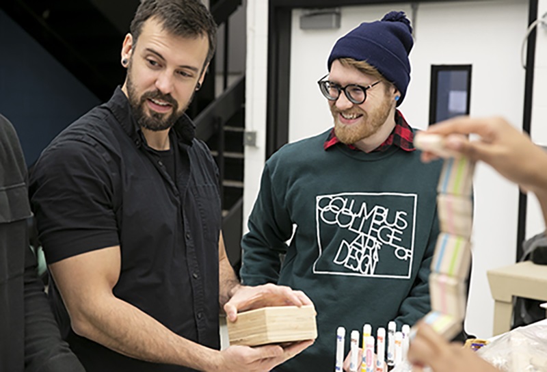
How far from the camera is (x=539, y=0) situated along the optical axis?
344 cm

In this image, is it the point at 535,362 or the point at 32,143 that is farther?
the point at 32,143

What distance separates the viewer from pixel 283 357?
1.40m

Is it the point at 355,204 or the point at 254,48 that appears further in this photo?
the point at 254,48

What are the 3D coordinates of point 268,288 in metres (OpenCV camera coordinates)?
(-0.01, 0.24, 1.50)

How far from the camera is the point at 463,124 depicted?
1.73 feet

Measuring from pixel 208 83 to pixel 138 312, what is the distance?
453 centimetres

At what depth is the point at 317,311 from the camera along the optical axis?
1789mm

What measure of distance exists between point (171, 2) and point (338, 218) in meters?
0.73

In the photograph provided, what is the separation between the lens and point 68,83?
19.4 feet

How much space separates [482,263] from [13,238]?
10.2ft

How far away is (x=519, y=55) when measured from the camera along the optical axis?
3635 mm

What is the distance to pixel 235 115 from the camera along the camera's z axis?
5969mm

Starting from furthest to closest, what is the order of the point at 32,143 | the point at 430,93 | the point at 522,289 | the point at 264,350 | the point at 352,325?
the point at 32,143
the point at 430,93
the point at 522,289
the point at 352,325
the point at 264,350

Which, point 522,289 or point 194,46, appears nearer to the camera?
point 194,46

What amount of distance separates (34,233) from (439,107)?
297 cm

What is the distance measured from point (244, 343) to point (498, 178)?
8.94 feet

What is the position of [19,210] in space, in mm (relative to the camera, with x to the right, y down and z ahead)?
(-495, 47, 1247)

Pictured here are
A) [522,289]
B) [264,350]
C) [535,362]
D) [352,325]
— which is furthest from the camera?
[522,289]

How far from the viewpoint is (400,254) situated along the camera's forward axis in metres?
1.76

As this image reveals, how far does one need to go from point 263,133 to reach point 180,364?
10.4 feet

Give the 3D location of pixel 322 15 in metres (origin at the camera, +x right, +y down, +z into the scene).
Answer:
(0.32, -1.13, 4.25)

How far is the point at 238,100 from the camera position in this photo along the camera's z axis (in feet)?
16.6
